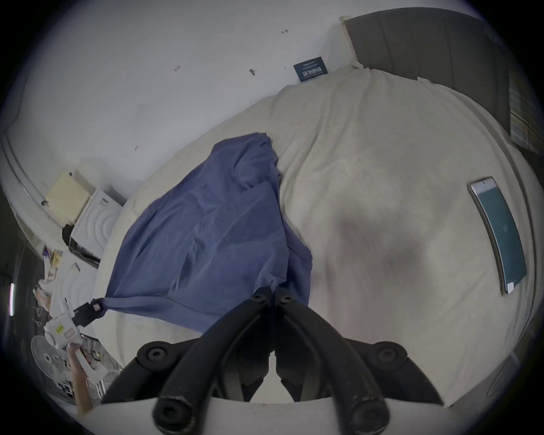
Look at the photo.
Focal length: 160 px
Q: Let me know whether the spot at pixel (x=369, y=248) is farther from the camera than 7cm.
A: yep
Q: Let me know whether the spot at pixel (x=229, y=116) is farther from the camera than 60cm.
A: yep
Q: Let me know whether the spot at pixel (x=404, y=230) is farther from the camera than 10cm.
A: yep
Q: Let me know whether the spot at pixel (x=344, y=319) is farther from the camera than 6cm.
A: yep
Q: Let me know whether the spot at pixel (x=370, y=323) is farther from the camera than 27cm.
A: nope
